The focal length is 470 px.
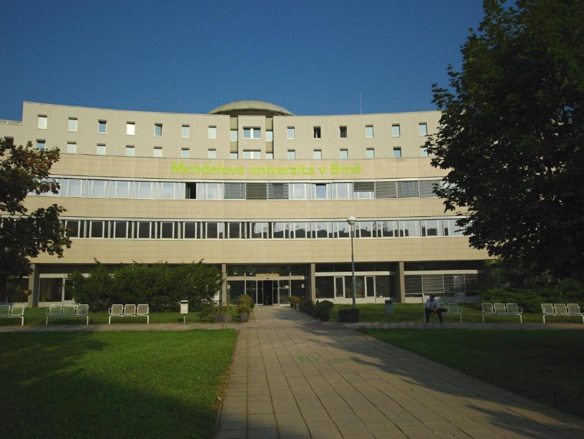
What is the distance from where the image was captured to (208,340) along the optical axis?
15.1 metres

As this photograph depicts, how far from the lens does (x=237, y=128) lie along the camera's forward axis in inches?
2011

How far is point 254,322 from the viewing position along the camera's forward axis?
23507 millimetres

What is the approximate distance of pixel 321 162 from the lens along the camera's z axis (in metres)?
41.8

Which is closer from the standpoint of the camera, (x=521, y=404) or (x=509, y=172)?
(x=521, y=404)

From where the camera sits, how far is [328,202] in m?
41.3

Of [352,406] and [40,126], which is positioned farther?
[40,126]

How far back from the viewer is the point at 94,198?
38.3m

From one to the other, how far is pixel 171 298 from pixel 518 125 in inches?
971

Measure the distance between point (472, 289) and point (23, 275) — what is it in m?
37.8

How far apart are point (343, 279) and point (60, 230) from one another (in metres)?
31.4

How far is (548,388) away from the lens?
7961mm

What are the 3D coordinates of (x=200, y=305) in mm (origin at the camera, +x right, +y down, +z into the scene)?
(-6166, 5792, 31949)

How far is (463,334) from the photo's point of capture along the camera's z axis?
54.7ft

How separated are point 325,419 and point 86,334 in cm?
1360

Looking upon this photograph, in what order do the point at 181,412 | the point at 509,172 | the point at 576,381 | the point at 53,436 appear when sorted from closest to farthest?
1. the point at 53,436
2. the point at 181,412
3. the point at 576,381
4. the point at 509,172

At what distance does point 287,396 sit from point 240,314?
16003 millimetres

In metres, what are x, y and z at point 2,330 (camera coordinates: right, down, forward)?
(-11.64, 4.46, 18.78)

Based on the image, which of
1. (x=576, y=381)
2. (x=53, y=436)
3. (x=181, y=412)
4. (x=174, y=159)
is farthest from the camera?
(x=174, y=159)

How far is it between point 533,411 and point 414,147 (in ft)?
151

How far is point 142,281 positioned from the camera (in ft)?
99.0

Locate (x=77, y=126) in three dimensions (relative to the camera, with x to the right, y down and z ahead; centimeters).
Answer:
(-2158, -938, 4719)

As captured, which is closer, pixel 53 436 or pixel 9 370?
pixel 53 436
